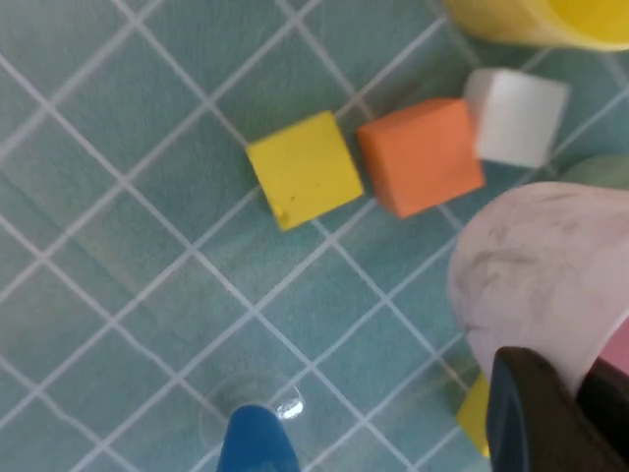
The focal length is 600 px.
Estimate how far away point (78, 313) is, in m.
0.263
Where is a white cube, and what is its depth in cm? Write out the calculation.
Location: (516, 107)
Opposite edges: (499, 161), (521, 73)
Apparent size = √((521 − 499)² + (161 − 73)²) = 91 px
Physical size ≈ 3.5 cm
Distance from the camera = focal length × physical size / apparent size = 600 × 3.5 / 91 = 23.1 cm
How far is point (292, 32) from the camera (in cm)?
24.7
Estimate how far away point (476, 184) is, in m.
0.237
